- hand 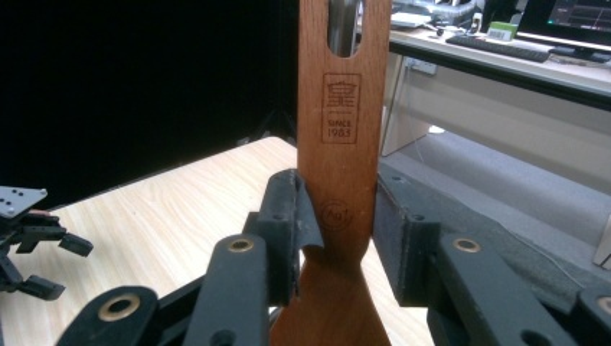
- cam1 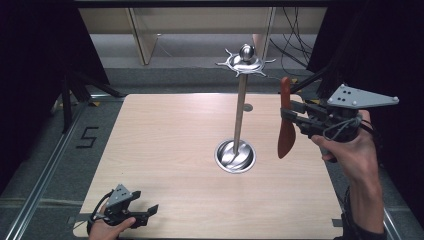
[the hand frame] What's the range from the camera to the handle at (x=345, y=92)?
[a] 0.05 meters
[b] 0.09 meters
[b] 0.09 meters
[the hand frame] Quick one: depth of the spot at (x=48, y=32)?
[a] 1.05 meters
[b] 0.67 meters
[b] 0.67 meters
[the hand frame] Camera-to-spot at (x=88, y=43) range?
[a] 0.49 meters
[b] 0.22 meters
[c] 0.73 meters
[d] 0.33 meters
[c] 0.73 meters
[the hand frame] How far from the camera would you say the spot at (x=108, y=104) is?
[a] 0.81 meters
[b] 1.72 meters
[a] 0.81 meters
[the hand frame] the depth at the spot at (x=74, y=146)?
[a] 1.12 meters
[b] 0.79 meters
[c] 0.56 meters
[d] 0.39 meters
[b] 0.79 meters
